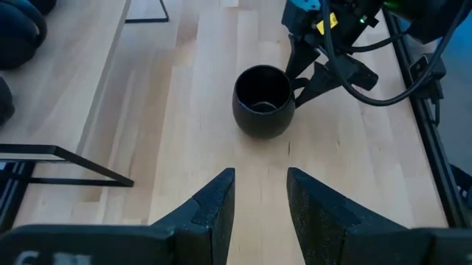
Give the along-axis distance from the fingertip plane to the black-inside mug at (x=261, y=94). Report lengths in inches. Around 12.6 in
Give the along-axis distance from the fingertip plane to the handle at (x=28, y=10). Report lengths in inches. Around 9.8 in
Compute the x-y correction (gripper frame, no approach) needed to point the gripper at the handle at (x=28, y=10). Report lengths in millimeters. Left: 286 mm, up: 103 mm
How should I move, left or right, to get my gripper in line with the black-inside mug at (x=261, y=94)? Right
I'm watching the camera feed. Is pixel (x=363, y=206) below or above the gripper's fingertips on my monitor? Below
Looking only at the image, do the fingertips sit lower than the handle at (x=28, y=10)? Yes
